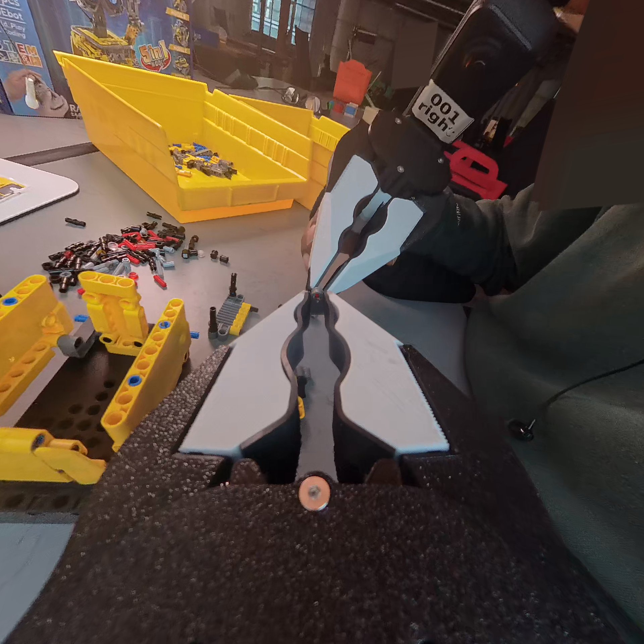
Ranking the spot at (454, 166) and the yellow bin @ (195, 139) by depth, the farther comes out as the spot at (454, 166).
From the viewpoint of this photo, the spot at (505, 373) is 24 cm away.
